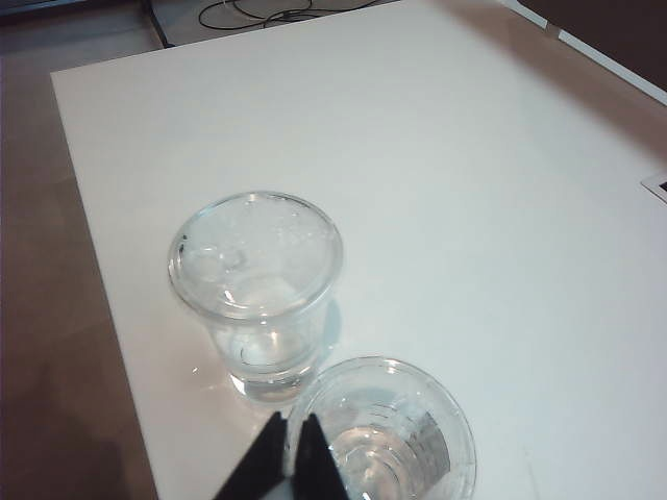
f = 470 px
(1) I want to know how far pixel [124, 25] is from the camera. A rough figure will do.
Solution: It's about 2169 millimeters away.
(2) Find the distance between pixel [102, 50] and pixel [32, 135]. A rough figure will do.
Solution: Just about 618 millimeters.
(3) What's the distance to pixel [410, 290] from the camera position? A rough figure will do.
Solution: The depth is 424 millimeters.
